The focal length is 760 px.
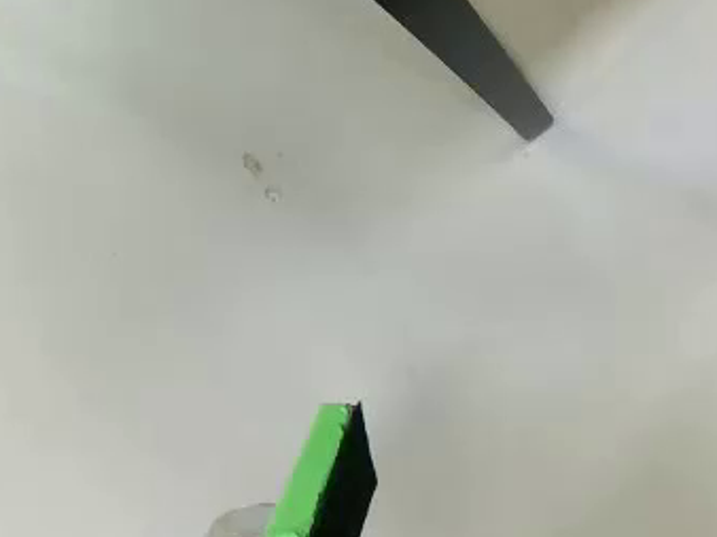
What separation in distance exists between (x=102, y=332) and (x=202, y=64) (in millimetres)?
79

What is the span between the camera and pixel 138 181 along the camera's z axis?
201 millimetres

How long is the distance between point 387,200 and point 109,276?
0.078 metres

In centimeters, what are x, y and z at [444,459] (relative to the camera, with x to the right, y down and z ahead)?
(2.2, 4.8, 19.0)

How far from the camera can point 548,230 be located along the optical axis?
0.191 m

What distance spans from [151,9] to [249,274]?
82mm

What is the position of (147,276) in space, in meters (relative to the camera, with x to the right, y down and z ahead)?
(-0.057, 0.003, 0.200)

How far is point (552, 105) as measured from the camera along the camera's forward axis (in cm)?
19.2

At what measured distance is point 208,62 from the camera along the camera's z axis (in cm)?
20.2

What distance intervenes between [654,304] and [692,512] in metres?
0.056

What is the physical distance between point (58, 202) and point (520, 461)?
14.3 centimetres

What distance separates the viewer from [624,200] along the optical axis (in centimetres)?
18.9

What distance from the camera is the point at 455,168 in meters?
0.194

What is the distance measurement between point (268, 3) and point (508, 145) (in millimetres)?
76

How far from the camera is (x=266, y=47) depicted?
20.1cm

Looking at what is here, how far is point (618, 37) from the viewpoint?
0.191m

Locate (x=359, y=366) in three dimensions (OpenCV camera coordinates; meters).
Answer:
(0.001, 0.025, 0.193)

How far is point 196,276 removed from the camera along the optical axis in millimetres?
199
